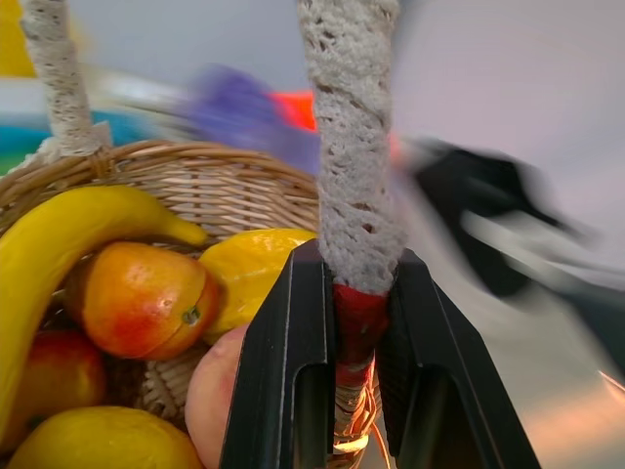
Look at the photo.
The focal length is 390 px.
(1) If a printer prints this photo starting from its top edge, which of the banana or the pink apple gets printed first? Answer in JSON.
Solution: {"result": "the banana"}
(2) Sorting by position in the frame with the lowest in the image listed first, which of the yellow lemon-like fruit at pixel 248,268 or the pink apple comes first? Answer in JSON.
Solution: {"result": "the pink apple"}
(3) If some code reports x(the yellow lemon-like fruit at pixel 248,268) > x(the banana) for this photo, which way across the image, left or right, does its x-axis run? Answer in JSON.
Solution: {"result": "right"}
(4) If this photo were printed on thin paper and viewed through the back against a light, would the yellow lemon-like fruit at pixel 248,268 appear to the right or left of the banana? Answer in JSON.
Solution: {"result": "left"}
(5) If this photo were rotated 180 degrees, would the pink apple end up right of centre? Answer in JSON.
Solution: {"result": "yes"}
(6) Which way should the pink apple be pushed to move it toward the nearest side edge of the photo, right or left? Answer in JSON.
Solution: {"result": "left"}
